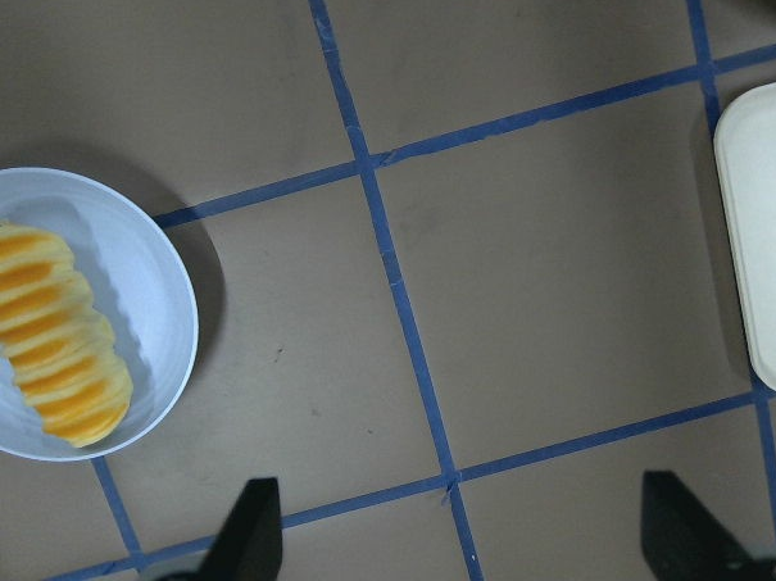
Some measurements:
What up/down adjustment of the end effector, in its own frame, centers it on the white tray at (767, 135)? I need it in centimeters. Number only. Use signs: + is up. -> 12.4
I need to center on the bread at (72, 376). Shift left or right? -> left
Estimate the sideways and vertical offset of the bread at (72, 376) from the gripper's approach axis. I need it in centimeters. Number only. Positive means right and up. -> [-23.2, -3.4]
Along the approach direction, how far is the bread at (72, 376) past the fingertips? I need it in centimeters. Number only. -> 22.1
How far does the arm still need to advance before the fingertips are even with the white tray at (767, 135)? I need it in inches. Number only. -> 10.4
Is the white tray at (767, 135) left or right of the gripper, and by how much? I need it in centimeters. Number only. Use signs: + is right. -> 23.0
